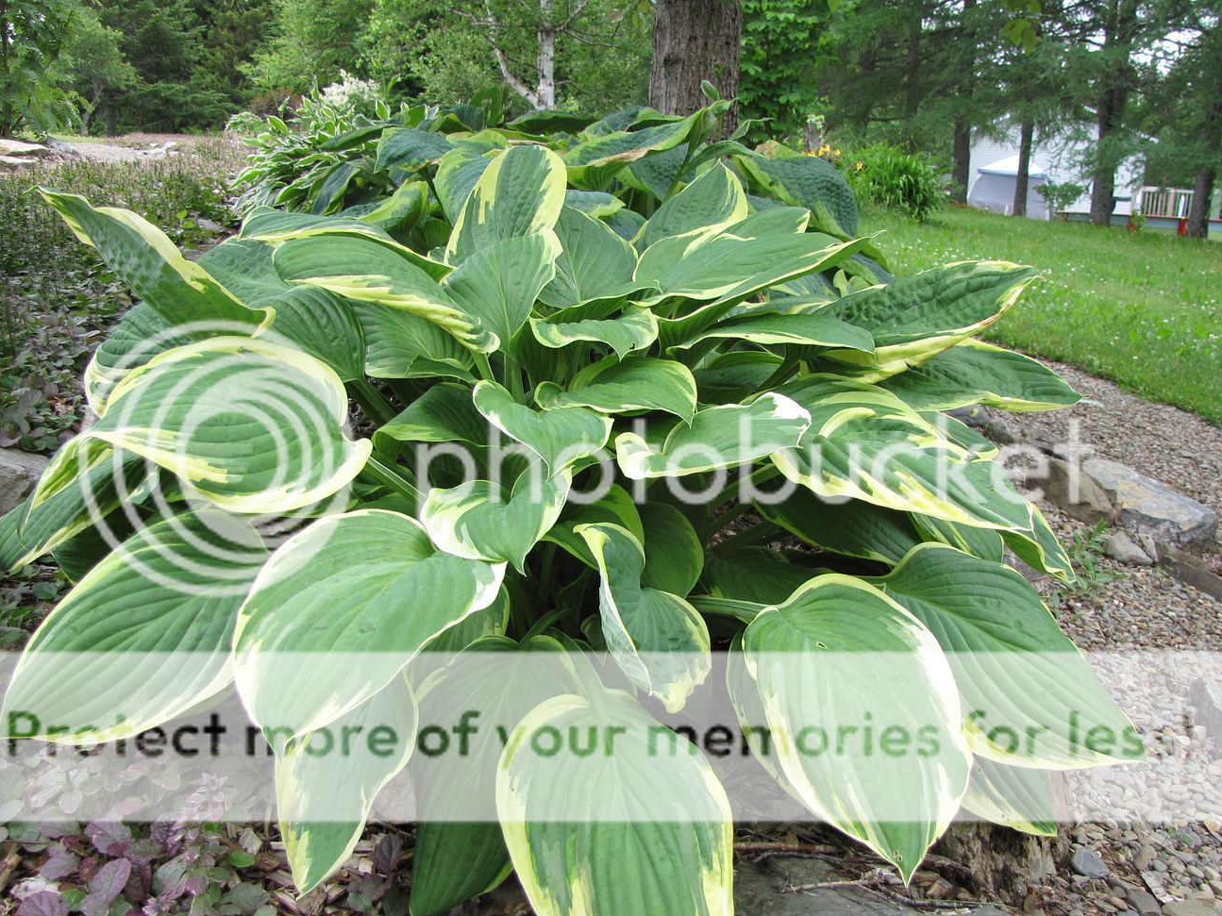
How much distance separates the camera from the gray stone @ (1131,503)? -> ~236 cm
